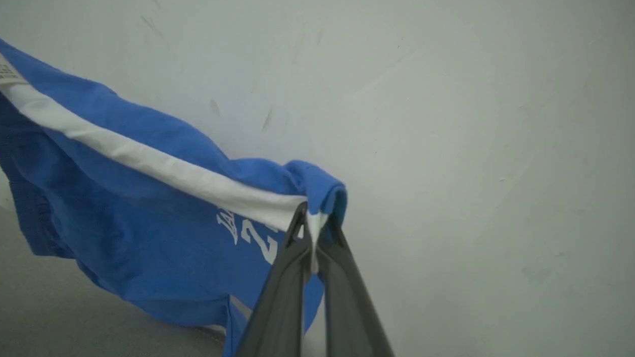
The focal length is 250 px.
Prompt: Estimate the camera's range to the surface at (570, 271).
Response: 21.6 centimetres

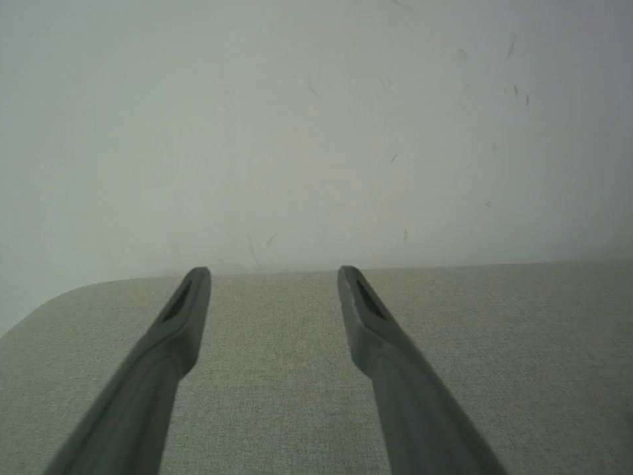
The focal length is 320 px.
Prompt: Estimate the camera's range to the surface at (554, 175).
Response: 51.2 centimetres

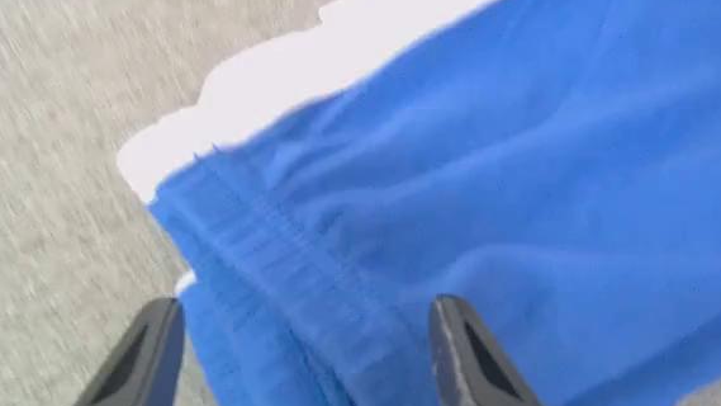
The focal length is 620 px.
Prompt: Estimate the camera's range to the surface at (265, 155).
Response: 16.7 centimetres

